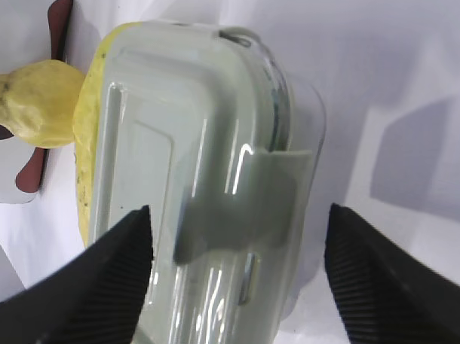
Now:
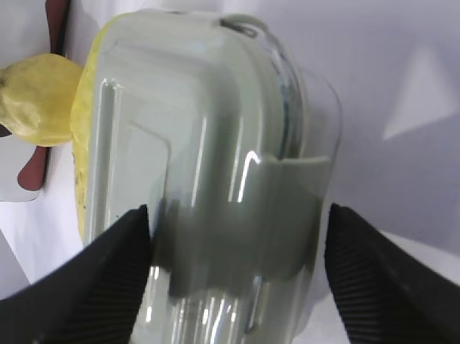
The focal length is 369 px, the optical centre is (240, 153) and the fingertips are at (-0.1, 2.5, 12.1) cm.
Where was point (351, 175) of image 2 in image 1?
[335, 167]
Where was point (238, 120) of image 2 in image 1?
[234, 118]
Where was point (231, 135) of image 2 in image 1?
[228, 131]
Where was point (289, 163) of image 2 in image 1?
[278, 155]
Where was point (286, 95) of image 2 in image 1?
[276, 97]
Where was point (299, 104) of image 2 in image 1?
[286, 104]
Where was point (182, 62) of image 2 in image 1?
[185, 67]
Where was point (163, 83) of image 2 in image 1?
[167, 86]
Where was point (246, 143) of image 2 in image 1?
[241, 137]
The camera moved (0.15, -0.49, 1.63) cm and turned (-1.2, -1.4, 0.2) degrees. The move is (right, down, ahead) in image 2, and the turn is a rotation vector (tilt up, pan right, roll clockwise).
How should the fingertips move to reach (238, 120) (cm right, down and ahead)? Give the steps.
In image 1: (234, 118)
Lens distortion: small
With the camera's turn undone = (234, 118) rotated by (1.2, 1.4, -0.2) degrees = (243, 110)
Disparity in y = 110 - 120 = -10 px
Pixels from centre = 110 - 153 = -43 px
Depth = (focal length × move down - pixels from centre × move ahead) / disparity = (369 × (-0.49) - (-43) × 1.63) / (-10) = (-180.81 - (-70.09)) / (-10) = -110.72 / (-10) = 11.1 cm
Right of the camera = (x - centre x) × depth / focal length = (238 - 240) × 11.1 / 369 = -0.1 cm
Down from the camera = (y - centre y) × depth / focal length = (120 - 153) × 11.1 / 369 = -1.0 cm
Offset = (right, down, depth) - fingertips = (-0.1, -1.0, 11.1) - (-0.1, 2.5, 12.1) = (0.0, -3.5, -1.0) cm
Would the fingertips close on that exact spot? no
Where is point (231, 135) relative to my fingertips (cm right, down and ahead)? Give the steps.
In image 1: (228, 131)
Lens distortion: small
With the camera's turn undone = (228, 131) rotated by (1.2, 1.4, -0.2) degrees = (237, 123)
Disparity in y = 123 - 135 = -12 px
Pixels from centre = 123 - 153 = -30 px
Depth = (focal length × move down - pixels from centre × move ahead) / disparity = (369 × (-0.49) - (-30) × 1.63) / (-12) = (-180.81 - (-48.9)) / (-12) = -131.91 / (-12) = 11.0 cm
Right of the camera = (x - centre x) × depth / focal length = (231 - 240) × 11.0 / 369 = -0.3 cm
Down from the camera = (y - centre y) × depth / focal length = (135 - 153) × 11.0 / 369 = -0.5 cm
Offset = (right, down, depth) - fingertips = (-0.3, -0.5, 11.0) - (-0.1, 2.5, 12.1) = (-0.2, -3.0, -1.1) cm
Would the fingertips close on that exact spot? no
